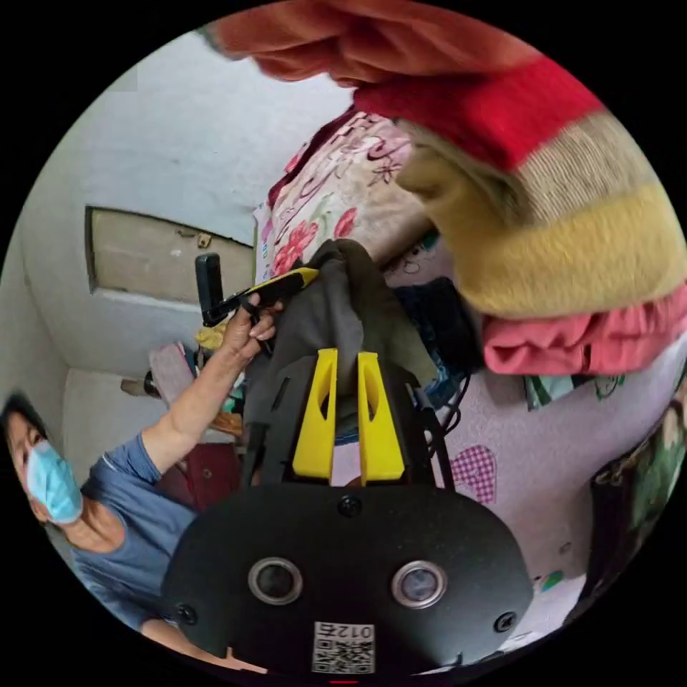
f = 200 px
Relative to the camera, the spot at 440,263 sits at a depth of 29.3 cm.
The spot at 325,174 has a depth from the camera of 58.5 cm.
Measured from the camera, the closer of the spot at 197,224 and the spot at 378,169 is the spot at 378,169.
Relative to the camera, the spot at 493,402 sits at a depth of 22.3 cm.
